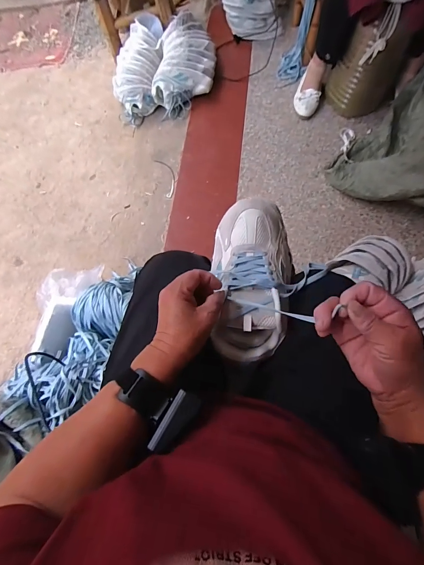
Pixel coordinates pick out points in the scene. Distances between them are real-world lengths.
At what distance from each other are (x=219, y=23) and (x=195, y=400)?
1.583m

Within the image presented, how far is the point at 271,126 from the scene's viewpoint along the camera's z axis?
1.133m

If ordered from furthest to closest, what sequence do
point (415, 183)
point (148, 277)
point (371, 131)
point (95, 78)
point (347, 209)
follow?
point (95, 78), point (371, 131), point (347, 209), point (415, 183), point (148, 277)

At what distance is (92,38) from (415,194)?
63.19 inches

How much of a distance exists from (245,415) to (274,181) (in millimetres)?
883

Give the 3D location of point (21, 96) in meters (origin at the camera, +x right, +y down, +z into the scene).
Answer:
(-0.841, -0.819, 1.335)

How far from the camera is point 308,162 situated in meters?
1.072

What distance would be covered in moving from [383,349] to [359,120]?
1177mm

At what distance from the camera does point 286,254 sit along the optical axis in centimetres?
47.4

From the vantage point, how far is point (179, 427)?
32.1 cm

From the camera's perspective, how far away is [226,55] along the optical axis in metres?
1.285

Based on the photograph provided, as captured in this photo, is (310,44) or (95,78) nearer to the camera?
(310,44)

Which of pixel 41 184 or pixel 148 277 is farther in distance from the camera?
pixel 41 184

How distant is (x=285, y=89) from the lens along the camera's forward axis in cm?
119.1

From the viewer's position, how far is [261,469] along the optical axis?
0.886ft

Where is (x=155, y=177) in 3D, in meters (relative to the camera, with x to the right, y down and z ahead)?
(-0.206, -0.380, 1.097)

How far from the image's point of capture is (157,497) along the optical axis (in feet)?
0.775

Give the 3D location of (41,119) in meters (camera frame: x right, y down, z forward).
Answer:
(-0.727, -0.691, 1.288)

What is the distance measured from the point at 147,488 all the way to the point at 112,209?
97.4 centimetres

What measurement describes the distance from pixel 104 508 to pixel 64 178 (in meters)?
1.178

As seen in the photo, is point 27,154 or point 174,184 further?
point 27,154

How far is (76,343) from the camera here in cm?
75.0

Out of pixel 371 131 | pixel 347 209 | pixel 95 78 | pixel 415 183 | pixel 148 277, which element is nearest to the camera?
pixel 148 277
